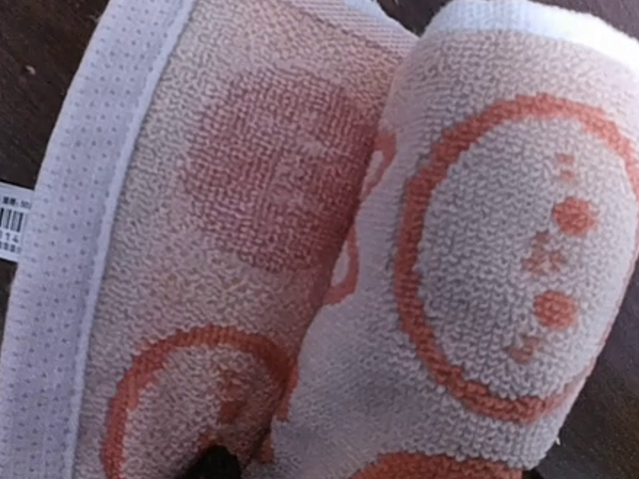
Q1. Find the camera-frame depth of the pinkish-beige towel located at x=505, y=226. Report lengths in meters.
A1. Roughly 0.068 m

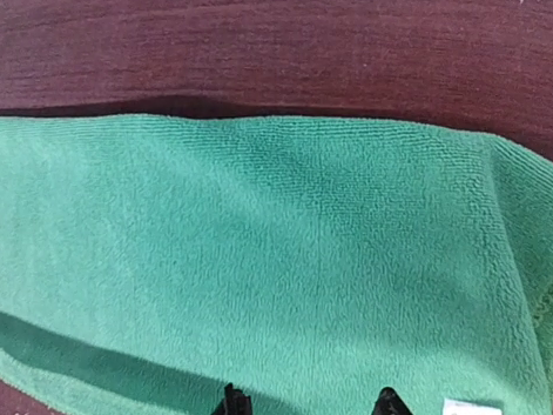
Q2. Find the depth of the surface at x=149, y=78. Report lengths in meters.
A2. Roughly 0.169 m

